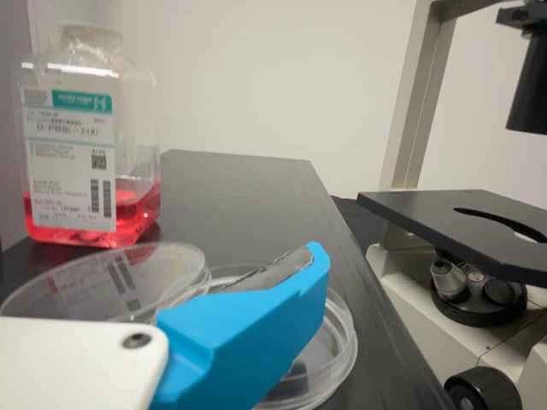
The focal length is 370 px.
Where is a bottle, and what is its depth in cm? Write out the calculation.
Pixel: (84, 100)
Opposite edges: (79, 23), (94, 246)
Size in pixels = √((94 − 79)² + (246 − 23)²) = 224 px
Physical size ≈ 14.6 cm
Depth = focal length × physical size ÷ size in pixels = 370 × 14.6 ÷ 224 = 24.1 cm
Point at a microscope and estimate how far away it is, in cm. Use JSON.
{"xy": [481, 354], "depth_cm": 29.7}
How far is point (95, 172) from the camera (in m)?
0.247
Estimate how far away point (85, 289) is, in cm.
20.0
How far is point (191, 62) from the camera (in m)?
0.916
